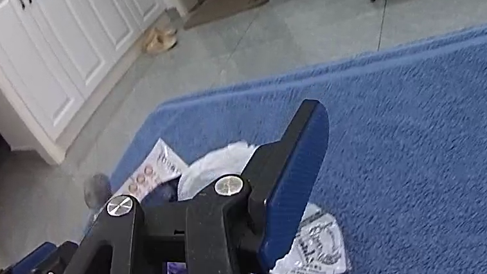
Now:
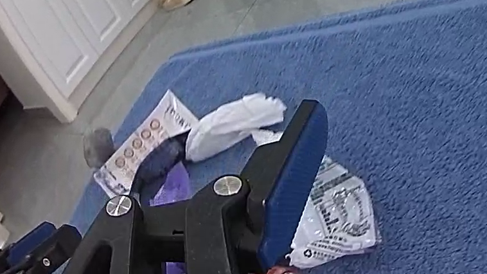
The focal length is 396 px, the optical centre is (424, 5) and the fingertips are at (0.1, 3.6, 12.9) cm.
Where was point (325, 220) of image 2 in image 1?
[304, 252]
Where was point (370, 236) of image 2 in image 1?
[341, 264]
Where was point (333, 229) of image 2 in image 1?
[310, 259]
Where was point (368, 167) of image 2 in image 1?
[340, 205]
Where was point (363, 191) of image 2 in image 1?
[335, 227]
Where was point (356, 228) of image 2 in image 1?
[329, 257]
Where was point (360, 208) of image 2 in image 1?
[333, 240]
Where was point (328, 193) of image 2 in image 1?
[305, 228]
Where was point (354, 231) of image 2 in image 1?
[328, 260]
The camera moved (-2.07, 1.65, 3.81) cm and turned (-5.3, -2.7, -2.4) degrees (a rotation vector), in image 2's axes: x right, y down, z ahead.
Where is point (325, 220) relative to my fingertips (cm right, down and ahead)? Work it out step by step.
Match in image 1: (304, 252)
Lens distortion: too large to triangulate
Depth by eye ≈ 23.1 cm
Right of the camera ≈ -6.6 cm
Down from the camera ≈ 14.4 cm
Offset = (right, down, depth) - fingertips = (-6.6, 14.4, 23.1) - (0.1, 3.6, 12.9) = (-6.7, 10.8, 10.2) cm
Would the fingertips close on that exact spot? no
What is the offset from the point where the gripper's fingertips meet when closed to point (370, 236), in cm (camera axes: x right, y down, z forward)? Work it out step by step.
Match in image 1: (341, 264)
Lens distortion: too large to triangulate
Depth by eye ≈ 20.9 cm
Right of the camera ≈ -3.3 cm
Down from the camera ≈ 13.9 cm
Offset = (right, down, depth) - fingertips = (-3.3, 13.9, 20.9) - (0.1, 3.6, 12.9) = (-3.4, 10.3, 8.0) cm
Would the fingertips close on that exact spot? no
